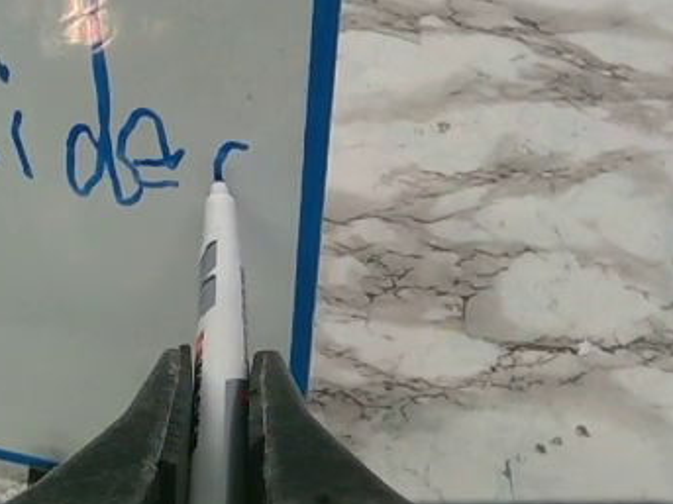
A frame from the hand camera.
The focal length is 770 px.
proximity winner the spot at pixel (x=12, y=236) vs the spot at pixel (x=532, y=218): the spot at pixel (x=12, y=236)
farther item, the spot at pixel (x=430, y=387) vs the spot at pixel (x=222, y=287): the spot at pixel (x=430, y=387)
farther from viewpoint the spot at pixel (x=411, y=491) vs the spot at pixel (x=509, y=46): the spot at pixel (x=509, y=46)
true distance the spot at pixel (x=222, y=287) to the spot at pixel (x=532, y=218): 24.4 cm
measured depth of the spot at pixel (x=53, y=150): 20.0 cm
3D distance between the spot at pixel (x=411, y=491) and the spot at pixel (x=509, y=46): 25.1 cm
